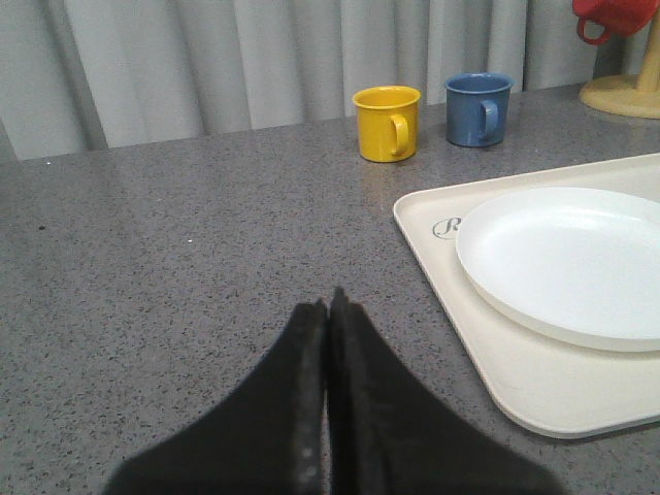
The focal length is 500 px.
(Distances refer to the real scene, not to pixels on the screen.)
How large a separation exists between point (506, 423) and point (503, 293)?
111mm

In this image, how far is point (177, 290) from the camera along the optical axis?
41.0cm

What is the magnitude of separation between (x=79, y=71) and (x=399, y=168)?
0.45m

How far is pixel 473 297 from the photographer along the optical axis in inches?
14.54

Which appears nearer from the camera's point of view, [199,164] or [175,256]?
[175,256]

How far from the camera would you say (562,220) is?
0.45 meters

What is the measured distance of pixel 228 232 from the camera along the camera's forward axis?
19.04 inches

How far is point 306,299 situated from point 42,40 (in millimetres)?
512

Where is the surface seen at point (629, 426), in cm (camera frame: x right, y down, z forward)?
(15.7, 10.6, 26.8)

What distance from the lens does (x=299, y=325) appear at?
0.10m

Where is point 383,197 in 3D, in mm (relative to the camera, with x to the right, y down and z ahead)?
(54, -28, 520)

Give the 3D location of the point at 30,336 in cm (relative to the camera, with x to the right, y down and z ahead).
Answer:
(-22.2, 8.3, 37.7)

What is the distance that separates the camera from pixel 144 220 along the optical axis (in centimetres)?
51.9

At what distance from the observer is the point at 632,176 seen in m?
0.51

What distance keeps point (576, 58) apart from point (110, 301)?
28.44 inches

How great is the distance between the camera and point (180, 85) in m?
0.69

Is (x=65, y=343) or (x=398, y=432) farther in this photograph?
(x=65, y=343)

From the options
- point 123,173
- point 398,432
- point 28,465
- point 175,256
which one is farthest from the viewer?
point 123,173

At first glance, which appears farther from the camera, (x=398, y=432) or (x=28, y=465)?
(x=28, y=465)

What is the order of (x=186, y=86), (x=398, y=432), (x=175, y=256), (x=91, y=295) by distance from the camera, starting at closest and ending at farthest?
(x=398, y=432) < (x=91, y=295) < (x=175, y=256) < (x=186, y=86)

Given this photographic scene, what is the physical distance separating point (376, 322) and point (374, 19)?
0.49 meters

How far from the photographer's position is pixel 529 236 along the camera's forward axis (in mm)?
430
